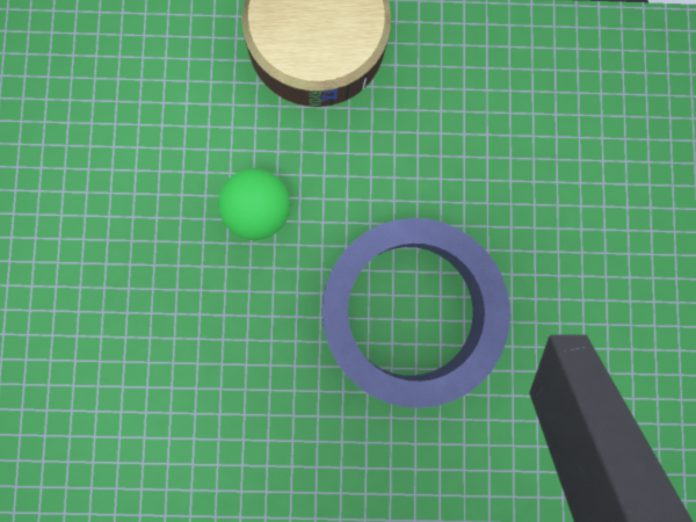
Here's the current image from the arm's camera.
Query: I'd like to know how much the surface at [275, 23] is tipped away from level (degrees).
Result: 0
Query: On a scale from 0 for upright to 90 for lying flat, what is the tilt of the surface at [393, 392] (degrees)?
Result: 90
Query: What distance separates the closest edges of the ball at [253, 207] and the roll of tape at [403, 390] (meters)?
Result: 0.037
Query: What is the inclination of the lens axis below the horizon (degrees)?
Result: 85
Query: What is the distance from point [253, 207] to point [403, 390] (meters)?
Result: 0.128
